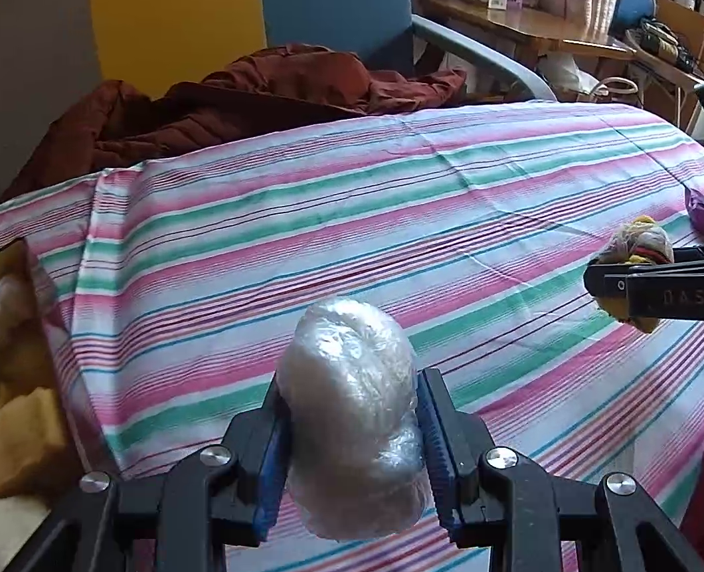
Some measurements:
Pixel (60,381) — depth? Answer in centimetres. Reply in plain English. From the lens, pixel (60,381) is about 16.3 centimetres away.
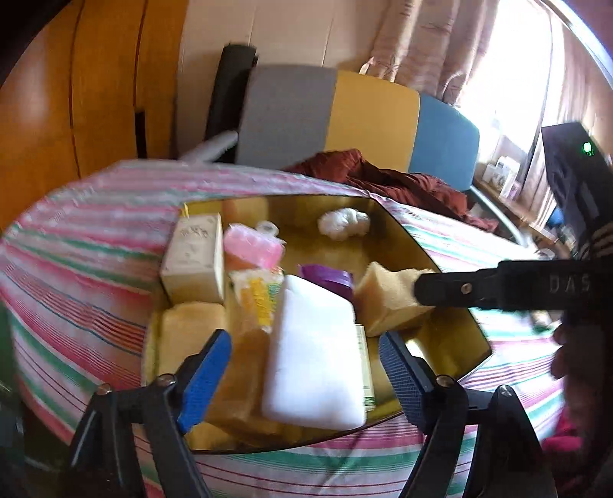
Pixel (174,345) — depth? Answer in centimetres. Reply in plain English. From the lens, pixel (174,345) is about 14.5 centimetres away.
